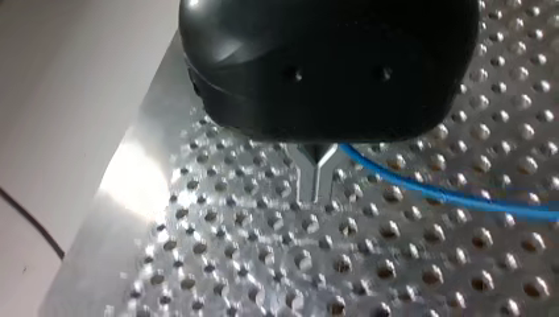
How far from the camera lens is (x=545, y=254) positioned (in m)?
0.171

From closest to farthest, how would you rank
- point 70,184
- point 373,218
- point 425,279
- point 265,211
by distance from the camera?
point 425,279
point 373,218
point 265,211
point 70,184

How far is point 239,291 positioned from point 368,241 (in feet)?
0.231

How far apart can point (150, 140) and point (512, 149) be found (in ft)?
0.731

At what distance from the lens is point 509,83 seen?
0.714 ft

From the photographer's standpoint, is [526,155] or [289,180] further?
[289,180]

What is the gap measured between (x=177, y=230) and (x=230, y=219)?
34mm

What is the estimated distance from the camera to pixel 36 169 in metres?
0.310

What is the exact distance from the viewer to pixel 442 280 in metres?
0.179

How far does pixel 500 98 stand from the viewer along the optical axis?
0.706 ft

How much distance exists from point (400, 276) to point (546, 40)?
0.158m

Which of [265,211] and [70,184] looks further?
[70,184]

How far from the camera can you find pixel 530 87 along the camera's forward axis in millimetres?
213

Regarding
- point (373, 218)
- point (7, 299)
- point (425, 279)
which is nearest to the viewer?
point (425, 279)

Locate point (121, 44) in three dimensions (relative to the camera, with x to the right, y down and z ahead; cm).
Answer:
(-14.9, -11.7, 37.1)

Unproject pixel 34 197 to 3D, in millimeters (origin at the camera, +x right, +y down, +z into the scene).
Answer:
(-181, 19, 293)

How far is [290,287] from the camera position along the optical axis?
19.8cm

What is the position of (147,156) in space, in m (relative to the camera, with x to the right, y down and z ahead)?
(-0.094, -0.010, 0.276)

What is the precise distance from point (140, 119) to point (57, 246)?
0.103 m

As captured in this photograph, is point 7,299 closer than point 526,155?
No

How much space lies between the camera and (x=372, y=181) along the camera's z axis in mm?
213

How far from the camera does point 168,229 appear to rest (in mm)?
239

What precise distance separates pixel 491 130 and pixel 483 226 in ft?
0.177
